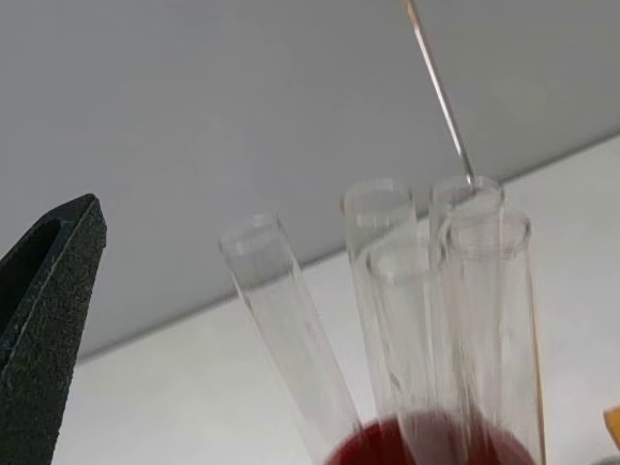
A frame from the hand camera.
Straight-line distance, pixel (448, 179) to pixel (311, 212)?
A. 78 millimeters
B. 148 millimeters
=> A
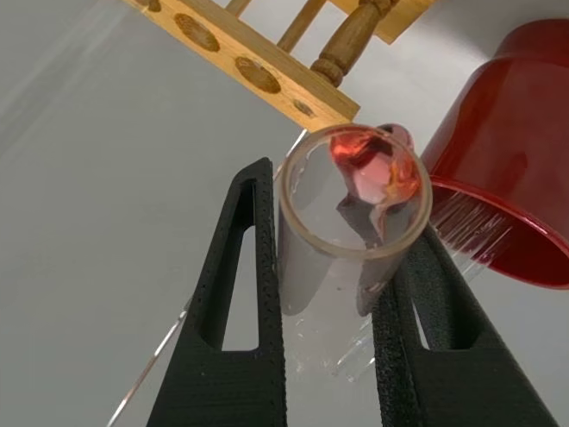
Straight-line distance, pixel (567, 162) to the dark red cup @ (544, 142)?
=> 11 millimeters
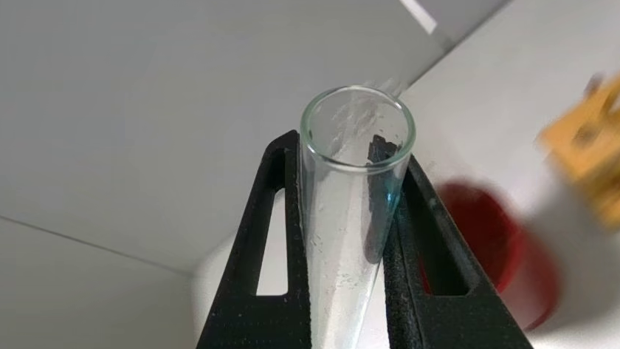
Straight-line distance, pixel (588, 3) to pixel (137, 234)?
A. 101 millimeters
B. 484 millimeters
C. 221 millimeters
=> B
